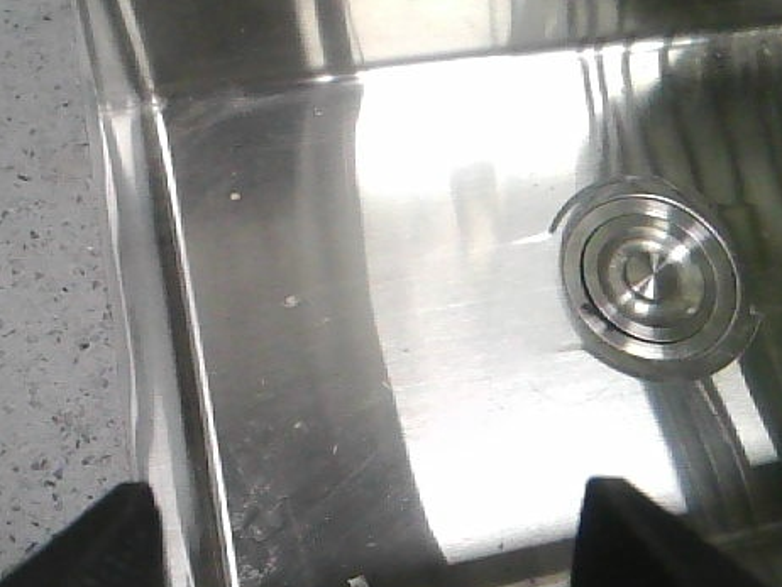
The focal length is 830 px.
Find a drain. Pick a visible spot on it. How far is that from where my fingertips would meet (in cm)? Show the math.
Where the fingertips would meet: at (372, 533), depth: about 12.0 cm
Drain: at (650, 279), depth: about 51.3 cm
Ahead = object depth - fingertip depth = 51.3 - 12.0 = 39.3 cm
Right of the fingertips: about 17.3 cm
Down from the fingertips: about -5.8 cm
Total distance = sqrt(ahead^2 + right^2 + down^2) = sqrt(39.3^2 + 17.3^2 + (-5.8)^2) = 43.3 cm
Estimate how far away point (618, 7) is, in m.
0.528
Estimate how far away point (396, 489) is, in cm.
44.8
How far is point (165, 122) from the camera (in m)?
0.486
